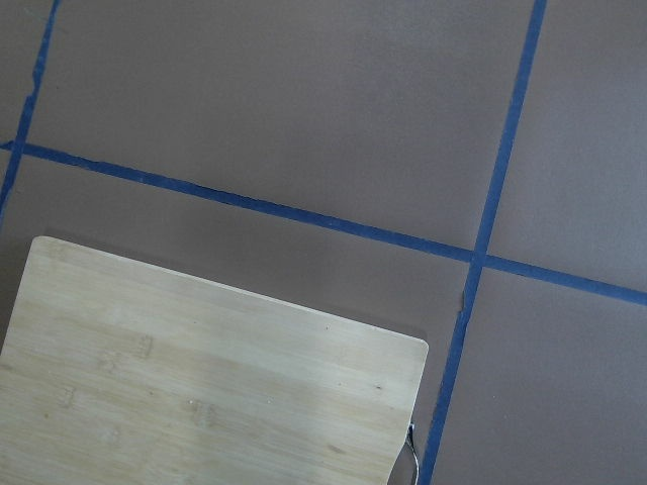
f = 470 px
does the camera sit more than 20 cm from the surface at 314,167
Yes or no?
yes
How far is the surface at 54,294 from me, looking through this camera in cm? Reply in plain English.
The distance from the camera to the surface at 54,294 is 38.4 cm.
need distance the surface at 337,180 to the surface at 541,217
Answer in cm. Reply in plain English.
The straight-line distance between the surface at 337,180 and the surface at 541,217 is 17.1 cm.
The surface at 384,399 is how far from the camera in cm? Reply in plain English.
In this image, the depth of the surface at 384,399 is roughly 37.1 cm.
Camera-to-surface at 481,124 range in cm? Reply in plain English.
The range from the camera to the surface at 481,124 is 39.0 cm.
